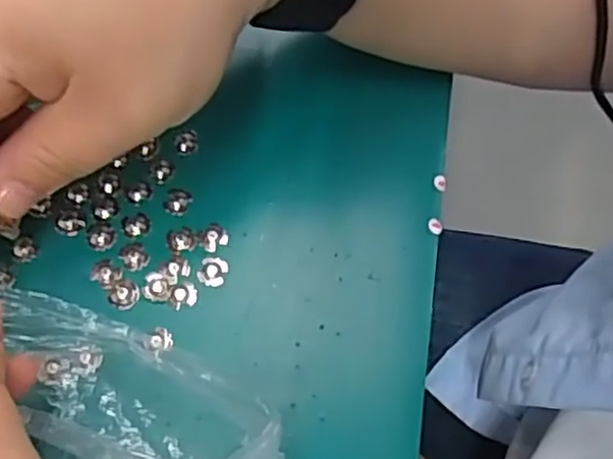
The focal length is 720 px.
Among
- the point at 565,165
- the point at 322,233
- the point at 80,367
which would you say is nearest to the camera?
the point at 80,367

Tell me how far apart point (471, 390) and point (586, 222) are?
7.97 inches

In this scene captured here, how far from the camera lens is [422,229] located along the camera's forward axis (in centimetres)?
26.1

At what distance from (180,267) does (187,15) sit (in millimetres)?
84

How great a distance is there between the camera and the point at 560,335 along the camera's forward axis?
0.287m

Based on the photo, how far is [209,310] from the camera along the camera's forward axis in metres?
0.241

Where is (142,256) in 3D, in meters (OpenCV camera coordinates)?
(-0.057, 0.010, 0.250)

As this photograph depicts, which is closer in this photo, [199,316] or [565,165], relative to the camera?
[199,316]

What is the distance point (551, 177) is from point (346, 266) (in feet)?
1.247

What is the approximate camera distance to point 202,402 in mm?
224

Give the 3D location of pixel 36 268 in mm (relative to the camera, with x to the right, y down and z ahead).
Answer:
(-93, 14, 245)

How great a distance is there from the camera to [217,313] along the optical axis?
0.241 metres

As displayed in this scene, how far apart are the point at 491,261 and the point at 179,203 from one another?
29.9 cm

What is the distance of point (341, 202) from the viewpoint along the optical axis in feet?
0.859

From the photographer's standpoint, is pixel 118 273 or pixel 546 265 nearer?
pixel 118 273

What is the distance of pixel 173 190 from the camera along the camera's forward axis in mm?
262

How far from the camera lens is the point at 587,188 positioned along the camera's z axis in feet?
1.886

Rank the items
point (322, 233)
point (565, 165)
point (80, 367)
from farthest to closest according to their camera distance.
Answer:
point (565, 165) > point (322, 233) > point (80, 367)

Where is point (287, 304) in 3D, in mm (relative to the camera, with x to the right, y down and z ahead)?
(-7, 26, 244)

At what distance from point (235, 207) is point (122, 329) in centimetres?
6.4

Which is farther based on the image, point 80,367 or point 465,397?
point 465,397

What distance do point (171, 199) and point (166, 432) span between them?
0.085 metres

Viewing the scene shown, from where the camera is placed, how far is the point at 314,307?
244 mm
